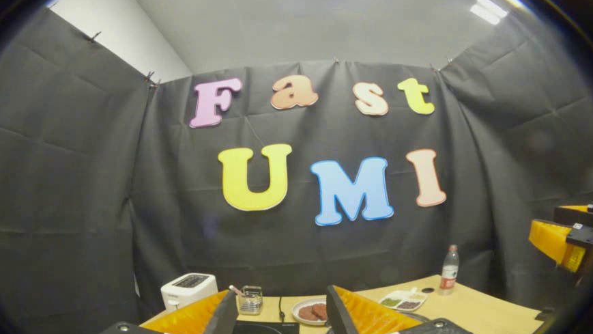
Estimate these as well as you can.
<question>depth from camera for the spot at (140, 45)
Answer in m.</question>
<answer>1.396 m</answer>
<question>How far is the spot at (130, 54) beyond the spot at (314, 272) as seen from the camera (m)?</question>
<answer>0.400 m</answer>
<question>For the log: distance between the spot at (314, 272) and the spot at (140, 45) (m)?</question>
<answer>2.552 m</answer>
